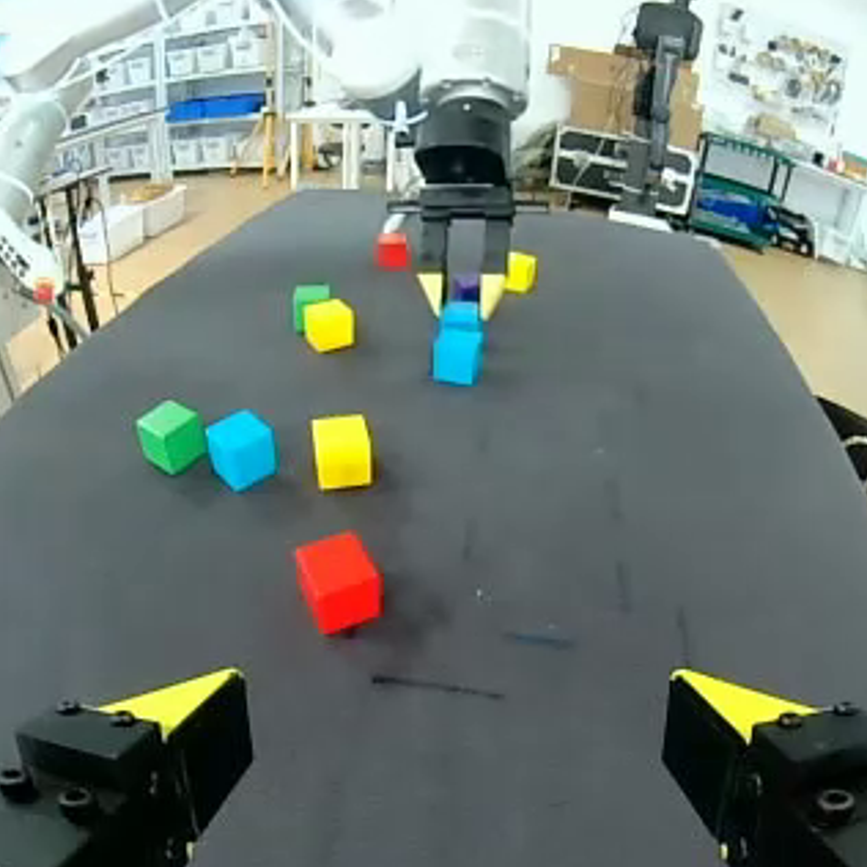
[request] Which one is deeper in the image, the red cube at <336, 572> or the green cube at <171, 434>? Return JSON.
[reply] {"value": "green cube"}
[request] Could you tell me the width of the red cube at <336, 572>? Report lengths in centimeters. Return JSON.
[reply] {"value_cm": 3.4}
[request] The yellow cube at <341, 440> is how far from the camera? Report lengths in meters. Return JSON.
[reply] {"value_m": 0.317}
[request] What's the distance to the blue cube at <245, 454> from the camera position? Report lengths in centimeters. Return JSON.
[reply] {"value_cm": 30.9}
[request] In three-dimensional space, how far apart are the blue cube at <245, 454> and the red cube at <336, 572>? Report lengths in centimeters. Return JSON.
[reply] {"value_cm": 10.7}
